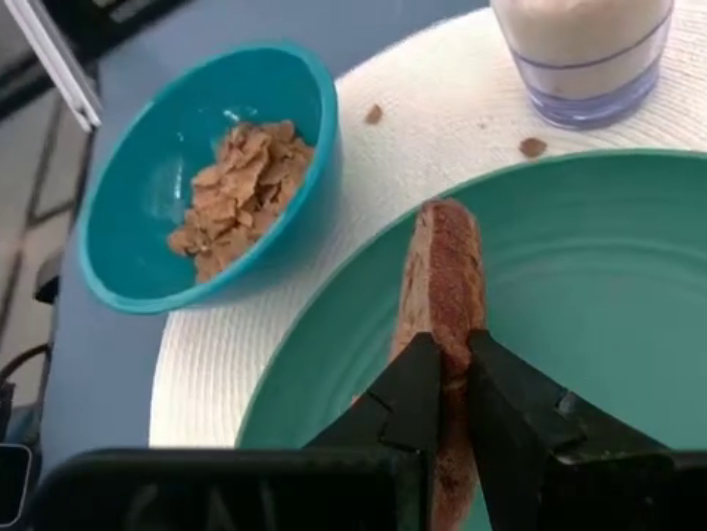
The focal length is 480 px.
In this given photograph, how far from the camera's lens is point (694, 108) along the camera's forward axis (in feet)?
0.616

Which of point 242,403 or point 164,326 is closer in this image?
point 242,403

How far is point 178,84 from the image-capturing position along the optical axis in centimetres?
27.1

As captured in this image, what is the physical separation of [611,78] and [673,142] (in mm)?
39

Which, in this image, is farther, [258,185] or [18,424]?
[18,424]

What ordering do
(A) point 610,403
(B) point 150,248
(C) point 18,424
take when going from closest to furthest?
(A) point 610,403, (B) point 150,248, (C) point 18,424

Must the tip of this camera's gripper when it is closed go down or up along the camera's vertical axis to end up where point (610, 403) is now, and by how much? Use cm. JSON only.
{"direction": "down", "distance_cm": 2.9}

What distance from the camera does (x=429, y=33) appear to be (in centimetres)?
28.4

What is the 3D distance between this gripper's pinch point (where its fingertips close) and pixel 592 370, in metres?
0.088

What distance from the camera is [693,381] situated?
0.145 metres

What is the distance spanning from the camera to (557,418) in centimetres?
6.2

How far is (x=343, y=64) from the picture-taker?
31.7 centimetres

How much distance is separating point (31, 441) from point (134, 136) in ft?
0.659

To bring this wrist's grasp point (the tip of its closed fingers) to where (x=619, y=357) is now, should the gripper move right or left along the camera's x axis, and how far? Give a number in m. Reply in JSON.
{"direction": "right", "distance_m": 0.074}

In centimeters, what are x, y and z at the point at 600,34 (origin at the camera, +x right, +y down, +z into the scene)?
(8.8, -8.2, 16.0)

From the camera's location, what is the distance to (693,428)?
140mm

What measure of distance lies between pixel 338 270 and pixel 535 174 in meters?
0.085

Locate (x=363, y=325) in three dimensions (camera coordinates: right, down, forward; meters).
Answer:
(0.004, 0.025, 0.200)

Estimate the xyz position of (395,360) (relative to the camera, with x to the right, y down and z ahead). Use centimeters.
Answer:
(0.8, 1.7, 8.7)

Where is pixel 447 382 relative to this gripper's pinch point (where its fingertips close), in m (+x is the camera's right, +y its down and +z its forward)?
(-0.003, 0.004, -0.014)

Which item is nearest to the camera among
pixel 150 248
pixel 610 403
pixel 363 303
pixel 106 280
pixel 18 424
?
pixel 610 403

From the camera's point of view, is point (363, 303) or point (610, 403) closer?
point (610, 403)

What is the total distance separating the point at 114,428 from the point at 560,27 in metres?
0.302

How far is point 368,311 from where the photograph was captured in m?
0.199

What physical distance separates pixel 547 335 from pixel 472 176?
0.090 m

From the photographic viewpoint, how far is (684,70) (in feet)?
0.644
